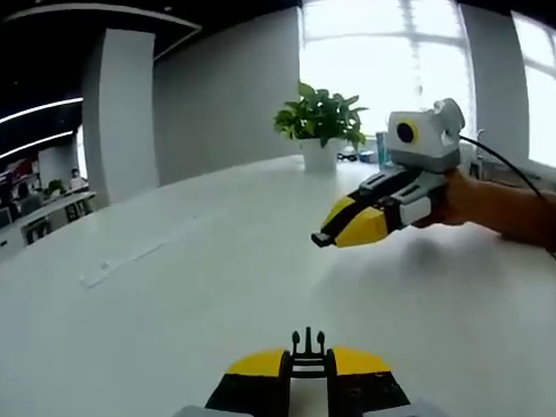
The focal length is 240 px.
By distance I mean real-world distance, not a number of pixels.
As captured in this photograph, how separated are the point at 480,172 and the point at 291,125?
1.566 m

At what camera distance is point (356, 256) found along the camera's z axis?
0.248 meters

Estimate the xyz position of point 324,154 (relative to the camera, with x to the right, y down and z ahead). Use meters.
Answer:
(0.173, -0.210, 0.902)

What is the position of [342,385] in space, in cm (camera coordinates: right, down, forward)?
(2.0, 5.9, 6.2)

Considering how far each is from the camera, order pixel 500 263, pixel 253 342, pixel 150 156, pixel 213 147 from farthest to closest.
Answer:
pixel 213 147
pixel 150 156
pixel 500 263
pixel 253 342

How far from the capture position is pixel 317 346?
13.4 cm

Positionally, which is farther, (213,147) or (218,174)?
(213,147)

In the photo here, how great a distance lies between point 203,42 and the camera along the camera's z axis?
2629 mm

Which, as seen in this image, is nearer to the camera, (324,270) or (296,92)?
(324,270)

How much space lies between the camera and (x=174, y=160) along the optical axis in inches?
130.47

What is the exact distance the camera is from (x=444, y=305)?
0.494 feet

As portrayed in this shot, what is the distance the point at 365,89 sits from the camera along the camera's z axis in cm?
207.6

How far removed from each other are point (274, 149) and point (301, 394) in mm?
2599

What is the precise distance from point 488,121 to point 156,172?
11.336 ft

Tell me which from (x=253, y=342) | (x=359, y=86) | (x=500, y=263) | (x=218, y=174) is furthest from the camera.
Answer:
(x=359, y=86)

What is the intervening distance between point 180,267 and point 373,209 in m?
0.217

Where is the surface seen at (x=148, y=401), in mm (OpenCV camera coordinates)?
(-82, 110, 93)

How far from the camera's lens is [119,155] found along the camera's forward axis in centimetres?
203.7

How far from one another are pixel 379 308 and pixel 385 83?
2.415m

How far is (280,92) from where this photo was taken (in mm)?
2383

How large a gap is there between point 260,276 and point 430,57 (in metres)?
2.562

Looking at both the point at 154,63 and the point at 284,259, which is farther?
the point at 154,63

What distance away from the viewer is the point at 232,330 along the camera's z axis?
15.8 centimetres
